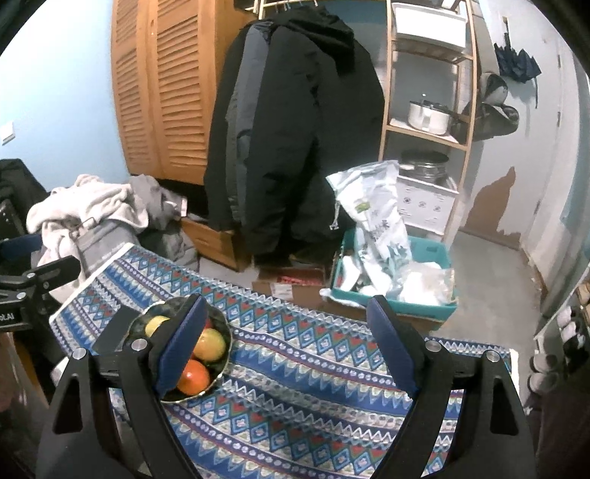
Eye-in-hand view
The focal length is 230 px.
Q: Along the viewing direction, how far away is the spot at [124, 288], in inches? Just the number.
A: 20.0
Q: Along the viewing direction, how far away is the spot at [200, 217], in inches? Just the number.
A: 42.3
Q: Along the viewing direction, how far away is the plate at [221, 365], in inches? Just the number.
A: 13.5
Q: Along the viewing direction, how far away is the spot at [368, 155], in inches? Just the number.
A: 25.7
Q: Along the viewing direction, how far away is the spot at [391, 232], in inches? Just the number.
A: 25.3
